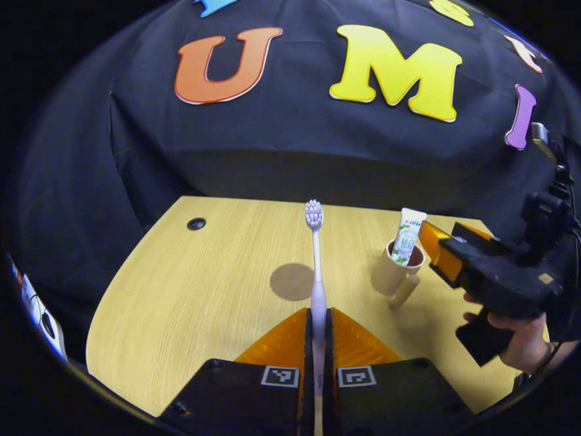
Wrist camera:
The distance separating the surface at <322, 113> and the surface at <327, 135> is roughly 66 mm.
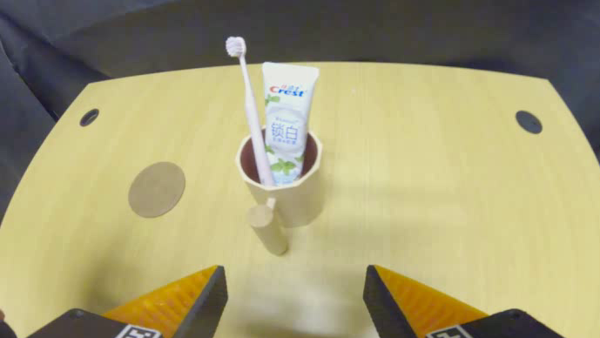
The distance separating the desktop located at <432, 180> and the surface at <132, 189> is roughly 426 mm.
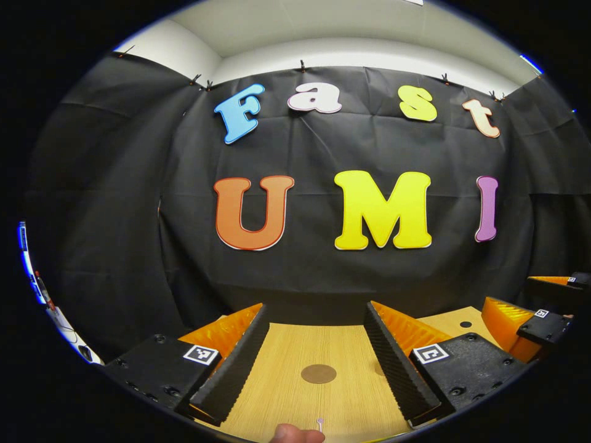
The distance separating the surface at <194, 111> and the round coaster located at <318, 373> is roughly 1198 mm.
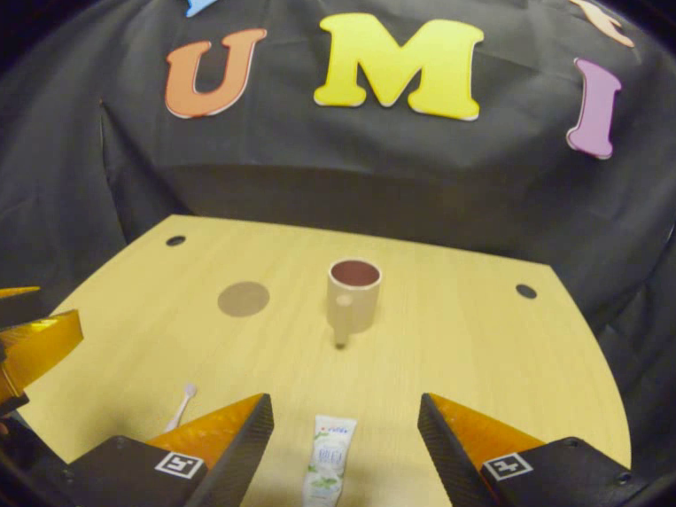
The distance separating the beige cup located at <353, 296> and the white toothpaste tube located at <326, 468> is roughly 258 mm.
